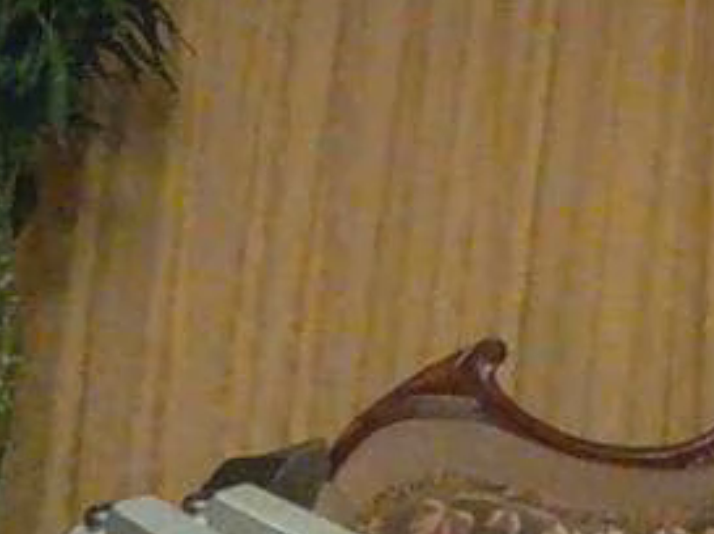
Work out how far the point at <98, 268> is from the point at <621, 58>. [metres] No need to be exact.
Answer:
1.4 metres
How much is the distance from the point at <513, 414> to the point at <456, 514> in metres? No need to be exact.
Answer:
0.3 metres
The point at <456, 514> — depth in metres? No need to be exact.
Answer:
1.7 metres
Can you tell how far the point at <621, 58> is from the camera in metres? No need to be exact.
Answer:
2.5 metres
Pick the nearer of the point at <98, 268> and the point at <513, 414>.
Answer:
the point at <513, 414>
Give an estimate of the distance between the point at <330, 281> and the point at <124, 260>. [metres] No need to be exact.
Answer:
0.5 metres
